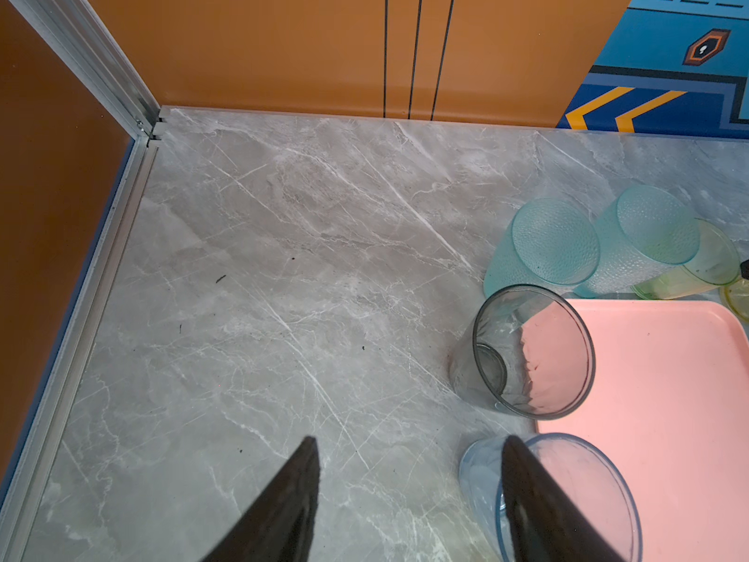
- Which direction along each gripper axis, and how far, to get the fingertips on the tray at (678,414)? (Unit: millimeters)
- Move the gripper 282mm to the right, 188mm down and 175mm forward.
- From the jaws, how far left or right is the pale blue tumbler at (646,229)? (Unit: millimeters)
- It's 210mm to the right.
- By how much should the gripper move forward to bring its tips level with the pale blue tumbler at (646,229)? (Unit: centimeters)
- 20.8cm forward.
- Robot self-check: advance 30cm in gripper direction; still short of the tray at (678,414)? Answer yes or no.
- no
